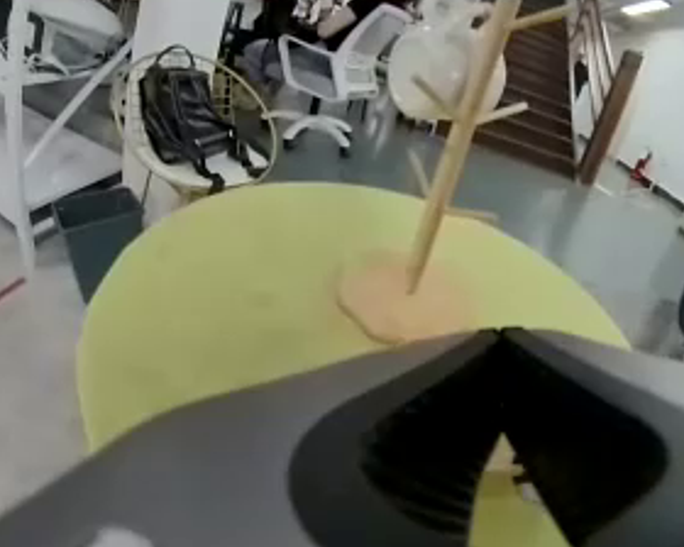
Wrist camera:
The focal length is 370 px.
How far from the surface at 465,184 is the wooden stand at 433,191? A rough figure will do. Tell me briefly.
My estimate is 1.7 m.
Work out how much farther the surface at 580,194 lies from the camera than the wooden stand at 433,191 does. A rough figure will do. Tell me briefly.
I'd say 1.9 m.
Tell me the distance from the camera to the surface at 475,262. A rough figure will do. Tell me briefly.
About 0.5 m.
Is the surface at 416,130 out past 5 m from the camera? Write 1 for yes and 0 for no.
0
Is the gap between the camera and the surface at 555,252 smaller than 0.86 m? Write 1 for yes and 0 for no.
0
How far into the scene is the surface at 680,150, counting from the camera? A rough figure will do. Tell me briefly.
Estimated at 2.5 m.
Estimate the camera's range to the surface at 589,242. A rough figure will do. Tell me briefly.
Estimated at 1.7 m.
